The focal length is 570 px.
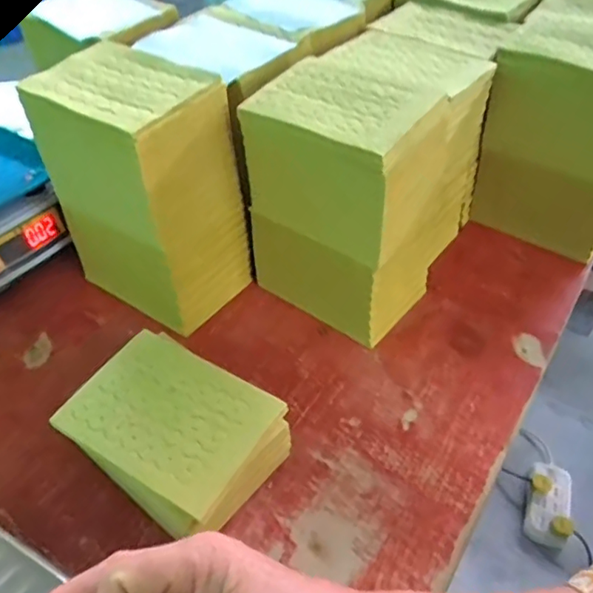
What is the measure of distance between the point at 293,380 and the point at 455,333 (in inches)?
7.46

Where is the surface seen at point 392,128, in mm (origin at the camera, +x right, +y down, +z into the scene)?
(81, -141, 473)

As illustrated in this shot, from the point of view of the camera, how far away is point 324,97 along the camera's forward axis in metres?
0.52

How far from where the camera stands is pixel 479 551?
130.2 centimetres

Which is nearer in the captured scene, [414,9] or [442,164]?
[442,164]

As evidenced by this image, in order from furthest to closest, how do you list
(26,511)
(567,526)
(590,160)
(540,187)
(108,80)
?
(567,526)
(540,187)
(590,160)
(108,80)
(26,511)

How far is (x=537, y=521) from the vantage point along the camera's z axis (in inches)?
53.66

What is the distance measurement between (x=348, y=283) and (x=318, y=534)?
0.776 ft

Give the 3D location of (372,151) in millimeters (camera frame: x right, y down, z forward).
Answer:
(61, -116, 454)

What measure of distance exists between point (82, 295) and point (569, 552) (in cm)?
124.0

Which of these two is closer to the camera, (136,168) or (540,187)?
(136,168)

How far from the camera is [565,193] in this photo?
729mm

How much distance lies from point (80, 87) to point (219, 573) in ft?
1.45

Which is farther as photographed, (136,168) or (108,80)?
(108,80)

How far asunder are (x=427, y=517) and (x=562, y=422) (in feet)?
4.07

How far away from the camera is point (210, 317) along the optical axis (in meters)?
0.62

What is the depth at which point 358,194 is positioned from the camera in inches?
19.41

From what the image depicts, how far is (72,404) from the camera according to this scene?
47.2 cm

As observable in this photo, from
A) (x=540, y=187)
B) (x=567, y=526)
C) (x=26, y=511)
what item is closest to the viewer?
(x=26, y=511)

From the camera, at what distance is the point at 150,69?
54.0 cm

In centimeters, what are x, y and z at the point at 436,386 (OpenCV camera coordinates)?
(14.2, 9.1, 57.3)

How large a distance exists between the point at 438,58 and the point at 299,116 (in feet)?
0.69

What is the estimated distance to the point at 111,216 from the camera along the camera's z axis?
553 millimetres
